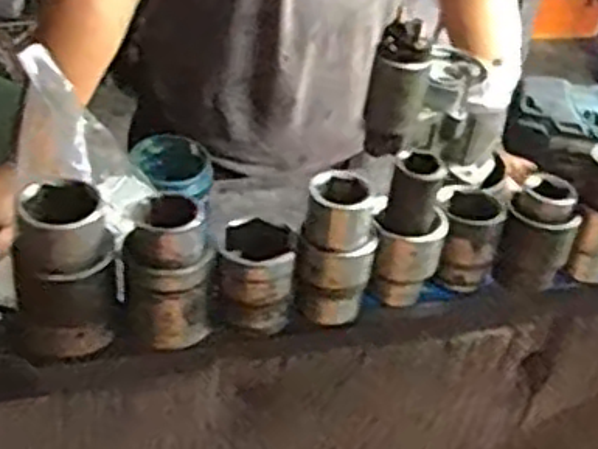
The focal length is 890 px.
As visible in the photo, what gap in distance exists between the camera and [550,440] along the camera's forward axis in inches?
18.71

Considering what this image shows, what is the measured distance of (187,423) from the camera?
0.384 metres

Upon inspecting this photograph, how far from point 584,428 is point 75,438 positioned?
26.6cm

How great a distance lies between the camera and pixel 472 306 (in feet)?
1.281

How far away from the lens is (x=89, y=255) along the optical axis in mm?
318

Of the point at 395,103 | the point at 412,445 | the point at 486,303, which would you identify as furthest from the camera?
the point at 395,103

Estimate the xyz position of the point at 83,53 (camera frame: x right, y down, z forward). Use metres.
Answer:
(-0.248, -0.197, 1.012)

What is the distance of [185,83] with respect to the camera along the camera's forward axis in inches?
47.87

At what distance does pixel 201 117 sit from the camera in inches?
48.54

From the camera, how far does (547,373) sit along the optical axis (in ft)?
1.423

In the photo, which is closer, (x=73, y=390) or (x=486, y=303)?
(x=73, y=390)

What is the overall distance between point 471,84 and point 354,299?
1.887 ft

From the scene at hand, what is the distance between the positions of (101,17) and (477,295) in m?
0.723

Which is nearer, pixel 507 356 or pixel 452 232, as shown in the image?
pixel 452 232

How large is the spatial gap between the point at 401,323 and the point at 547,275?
66 mm

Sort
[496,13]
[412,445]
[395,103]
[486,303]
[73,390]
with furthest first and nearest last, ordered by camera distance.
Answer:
[496,13], [395,103], [412,445], [486,303], [73,390]

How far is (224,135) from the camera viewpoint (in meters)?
1.237

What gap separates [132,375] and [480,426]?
182mm

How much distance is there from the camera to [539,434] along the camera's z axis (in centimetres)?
46.7

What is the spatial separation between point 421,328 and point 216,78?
0.854 meters

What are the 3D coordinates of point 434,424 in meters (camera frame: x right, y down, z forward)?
(0.065, 0.096, 0.433)

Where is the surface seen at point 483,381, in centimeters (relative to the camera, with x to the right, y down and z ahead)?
(8.6, 7.3, 42.1)

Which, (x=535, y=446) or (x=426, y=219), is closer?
(x=426, y=219)
